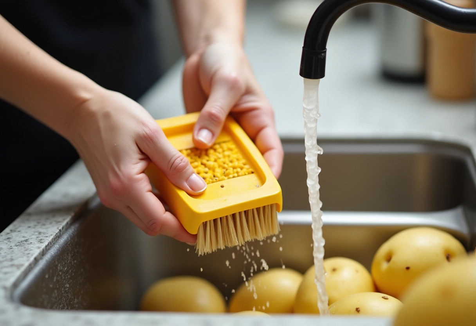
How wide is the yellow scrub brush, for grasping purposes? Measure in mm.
83 mm
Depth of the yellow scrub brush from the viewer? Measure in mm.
610 mm
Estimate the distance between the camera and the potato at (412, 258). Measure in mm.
629 mm
